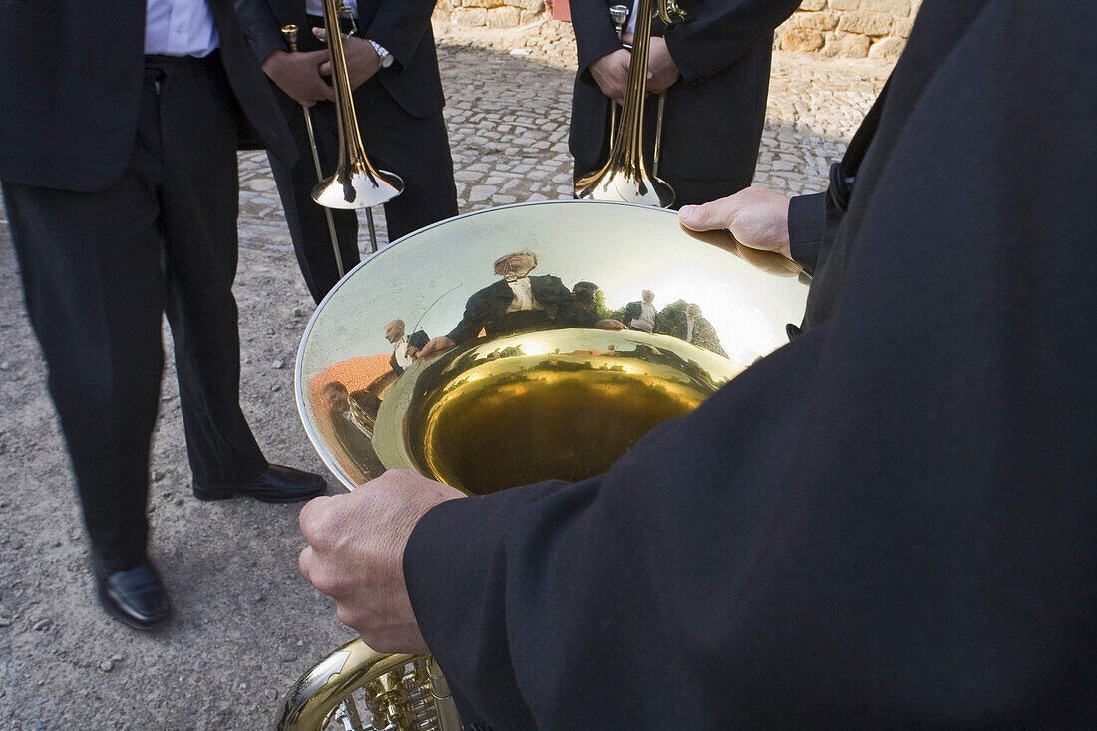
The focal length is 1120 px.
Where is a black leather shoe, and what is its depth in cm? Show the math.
Location: (265, 487)
Edges: (194, 491), (326, 482)
Size in the image = √((326 − 194)² + (491 − 482)²) = 132 px
Physical size ≈ 29.8 cm
Distance from the camera = focal length × physical size / size in the image = 1120 × 29.8 / 132 = 252.8 cm
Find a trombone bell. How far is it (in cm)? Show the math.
Location: (358, 187)
Edges: (313, 193), (403, 182)
Size in the image = √((403 − 313)² + (193 − 182)²) = 91 px
Physical size ≈ 19.5 cm
Distance from the camera = focal length × physical size / size in the image = 1120 × 19.5 / 91 = 240.0 cm
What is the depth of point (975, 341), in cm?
88.7
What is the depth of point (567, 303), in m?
1.66
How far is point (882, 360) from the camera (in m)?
0.91
